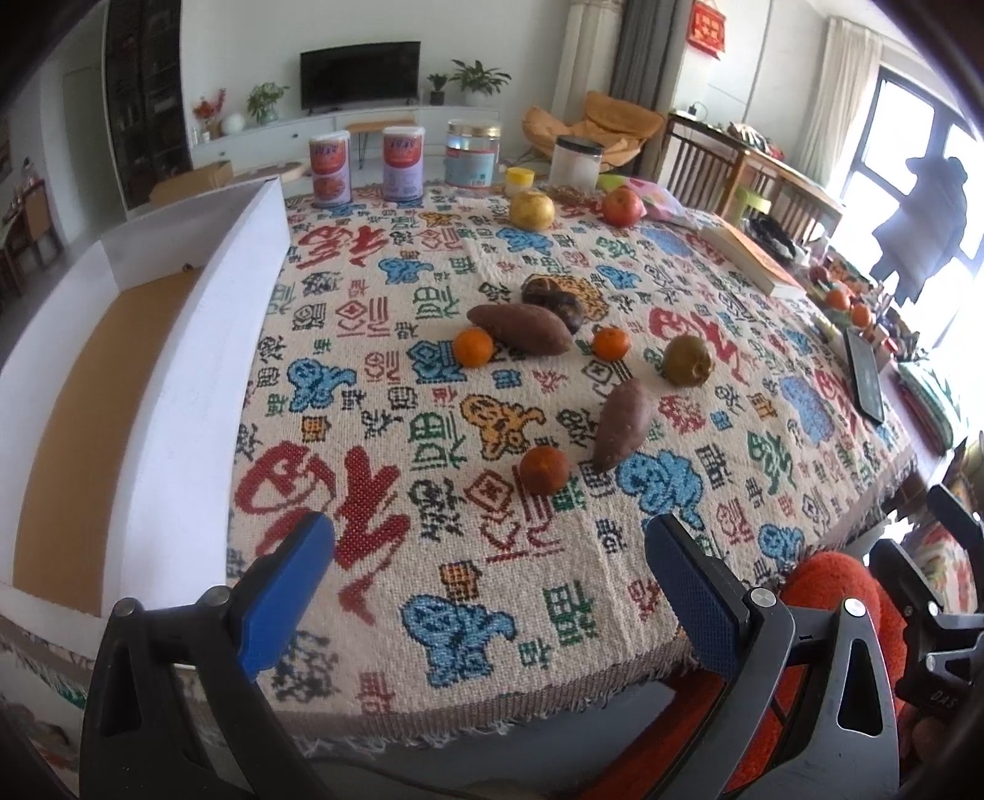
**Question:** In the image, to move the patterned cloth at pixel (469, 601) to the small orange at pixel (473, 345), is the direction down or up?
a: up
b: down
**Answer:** a

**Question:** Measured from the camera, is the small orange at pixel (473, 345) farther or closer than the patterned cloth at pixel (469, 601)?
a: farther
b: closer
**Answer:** a

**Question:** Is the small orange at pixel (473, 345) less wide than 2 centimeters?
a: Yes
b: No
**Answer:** b

